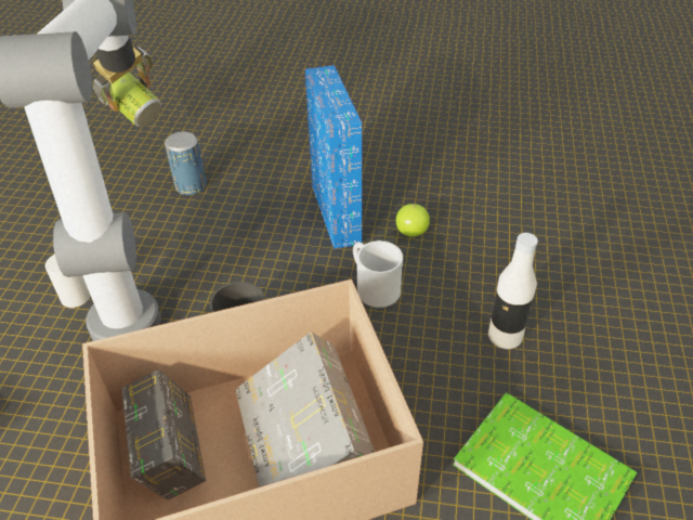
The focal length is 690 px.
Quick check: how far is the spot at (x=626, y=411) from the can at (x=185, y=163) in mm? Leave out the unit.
958
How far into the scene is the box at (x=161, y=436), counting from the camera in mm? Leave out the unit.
967
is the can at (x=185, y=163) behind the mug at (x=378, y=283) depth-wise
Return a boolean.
true
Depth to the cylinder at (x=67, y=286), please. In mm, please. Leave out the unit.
1242
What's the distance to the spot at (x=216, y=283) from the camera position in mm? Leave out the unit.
1316
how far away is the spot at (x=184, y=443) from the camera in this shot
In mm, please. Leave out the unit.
997
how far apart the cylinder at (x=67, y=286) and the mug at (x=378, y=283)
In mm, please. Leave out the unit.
546
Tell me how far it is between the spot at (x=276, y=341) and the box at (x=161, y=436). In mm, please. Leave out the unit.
237
